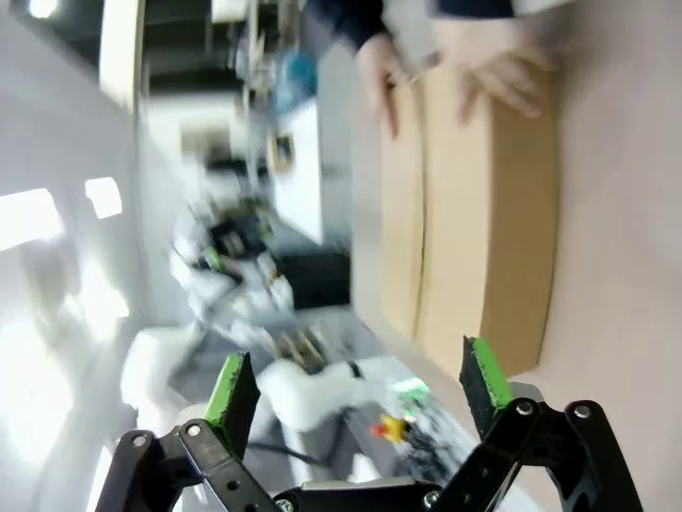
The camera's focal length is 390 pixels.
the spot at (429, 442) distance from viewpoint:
0.904 m
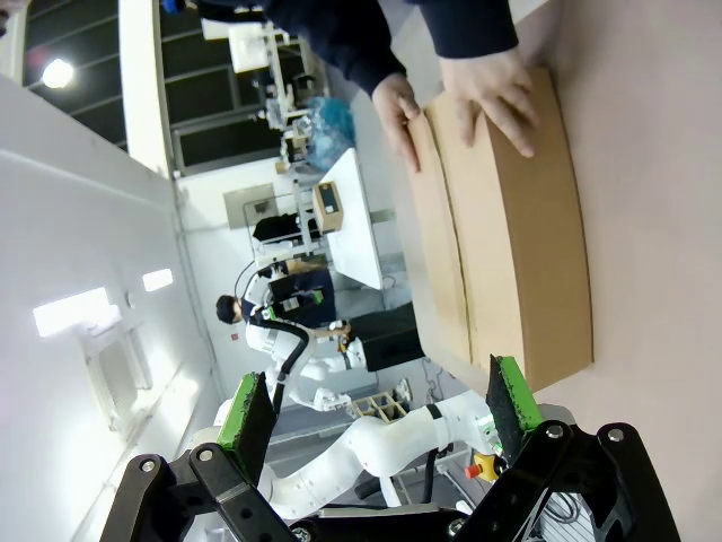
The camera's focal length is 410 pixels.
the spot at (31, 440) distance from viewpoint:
1.326 m
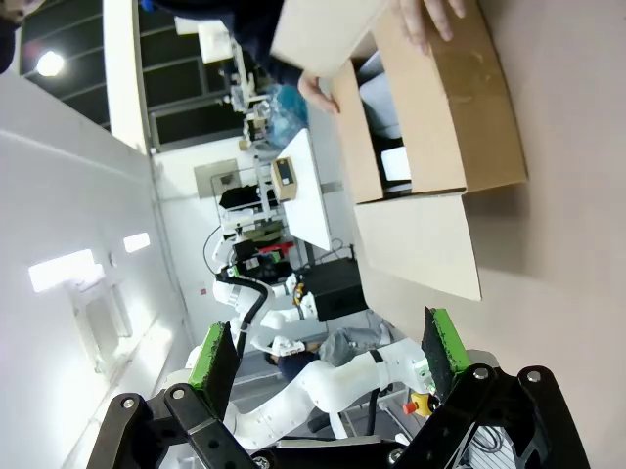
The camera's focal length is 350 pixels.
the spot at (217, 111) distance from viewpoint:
5.217 m
